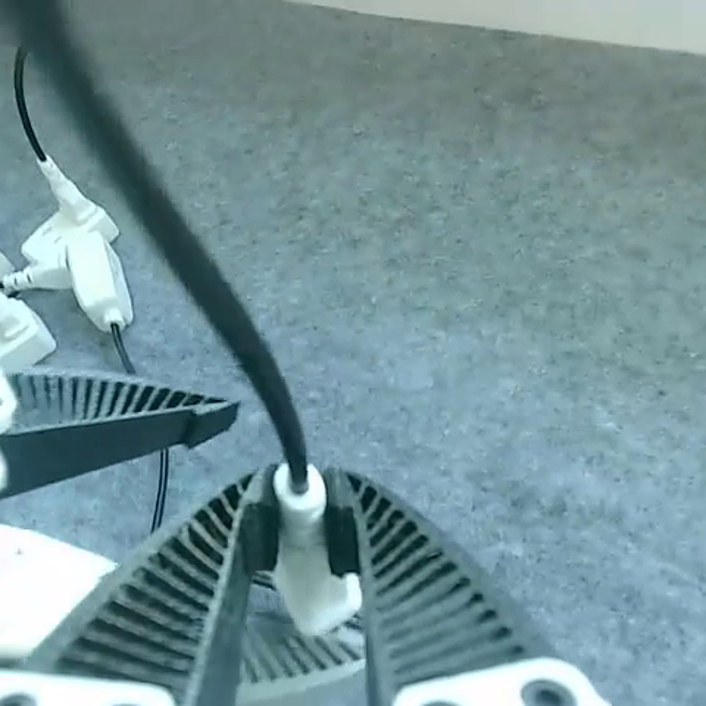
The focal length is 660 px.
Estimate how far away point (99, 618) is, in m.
0.084
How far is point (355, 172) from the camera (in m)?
0.385
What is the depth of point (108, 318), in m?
0.338
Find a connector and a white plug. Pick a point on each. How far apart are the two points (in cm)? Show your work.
Connector: at (80, 214), depth: about 37.1 cm
White plug: at (321, 599), depth: about 13.3 cm
Offset in the image plane: about 19.1 cm
Depth offset = 37.1 - 13.3 = 23.8 cm
Distance = sqrt(offset in the image plane^2 + depth offset^2) = sqrt(19.1^2 + 23.8^2) = 30.5 cm
